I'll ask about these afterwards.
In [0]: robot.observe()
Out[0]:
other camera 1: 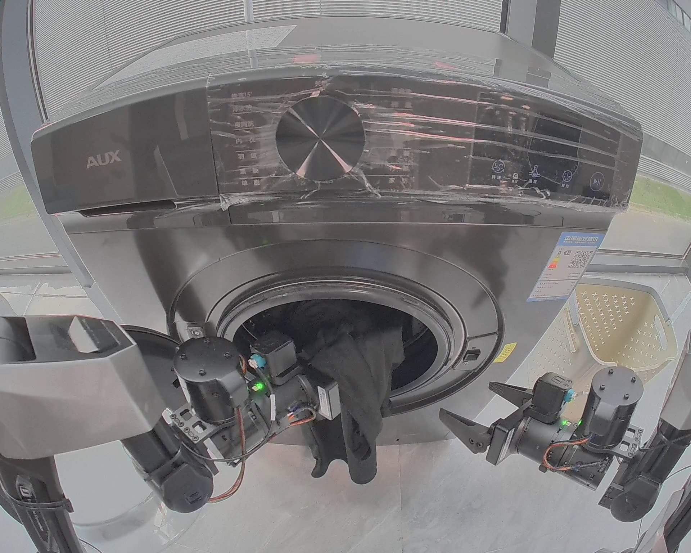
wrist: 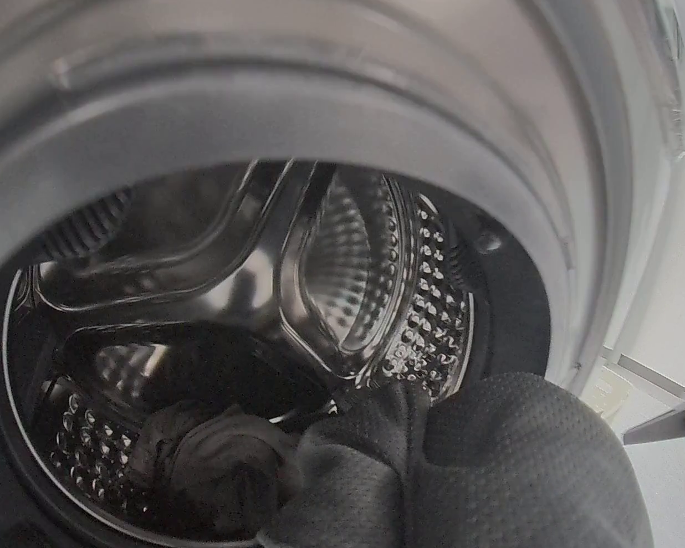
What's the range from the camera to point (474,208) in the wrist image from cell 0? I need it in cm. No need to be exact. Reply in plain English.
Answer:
Close to 8 cm.
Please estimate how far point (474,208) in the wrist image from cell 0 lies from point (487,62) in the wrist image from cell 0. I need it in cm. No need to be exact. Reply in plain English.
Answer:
Approximately 4 cm.
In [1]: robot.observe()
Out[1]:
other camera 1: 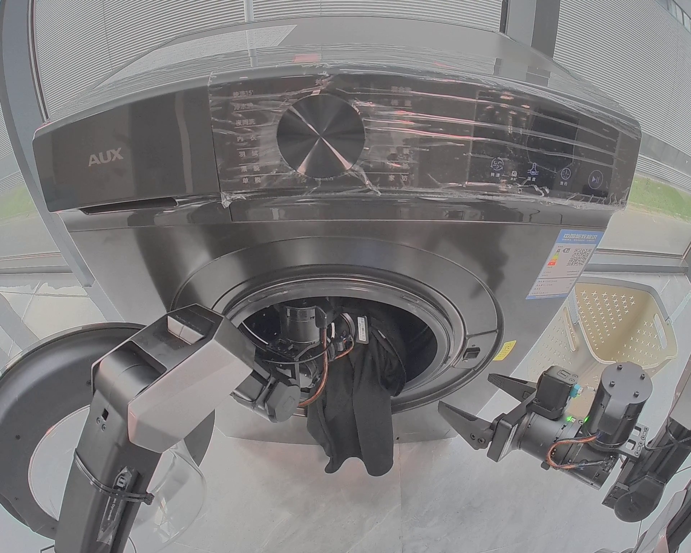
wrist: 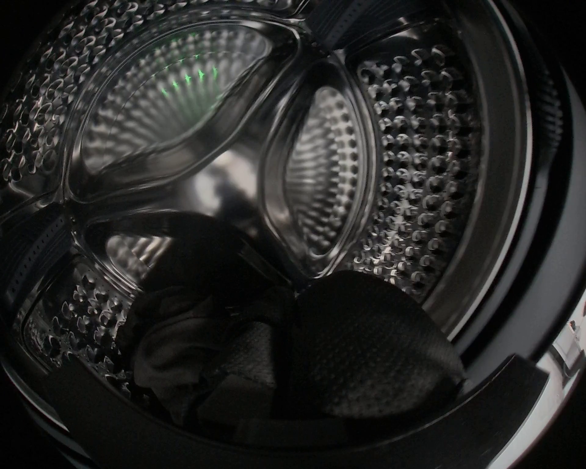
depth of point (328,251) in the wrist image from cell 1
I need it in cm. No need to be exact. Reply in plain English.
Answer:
I'd estimate 32 cm.
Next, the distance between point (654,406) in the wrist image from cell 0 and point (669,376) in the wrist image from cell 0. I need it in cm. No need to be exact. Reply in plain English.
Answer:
My estimate is 47 cm.
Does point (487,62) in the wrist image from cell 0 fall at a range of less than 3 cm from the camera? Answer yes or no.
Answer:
No
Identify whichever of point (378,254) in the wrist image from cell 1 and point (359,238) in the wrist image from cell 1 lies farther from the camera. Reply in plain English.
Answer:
The farther one is point (359,238) in the wrist image from cell 1.
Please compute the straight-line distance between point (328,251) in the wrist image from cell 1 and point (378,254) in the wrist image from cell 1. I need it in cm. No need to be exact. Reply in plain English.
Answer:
Estimated: 10 cm.
